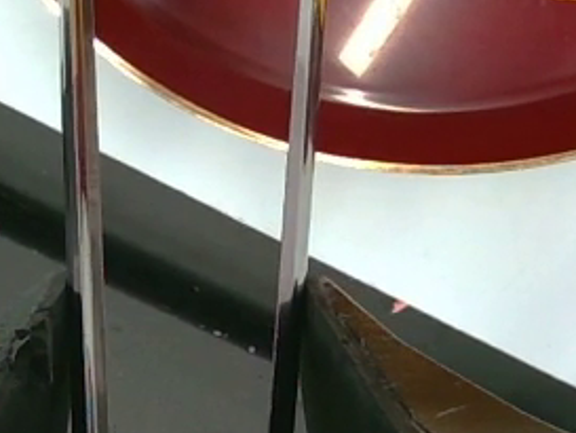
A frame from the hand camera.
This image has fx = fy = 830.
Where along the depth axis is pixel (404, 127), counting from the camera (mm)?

255 millimetres.

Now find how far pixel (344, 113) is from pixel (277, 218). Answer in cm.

4.7 centimetres.

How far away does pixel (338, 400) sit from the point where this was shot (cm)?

11.5 centimetres.

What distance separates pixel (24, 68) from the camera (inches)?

9.9 inches.

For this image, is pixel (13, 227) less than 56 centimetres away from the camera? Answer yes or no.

Yes.

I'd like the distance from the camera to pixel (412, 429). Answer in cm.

8.3 centimetres.

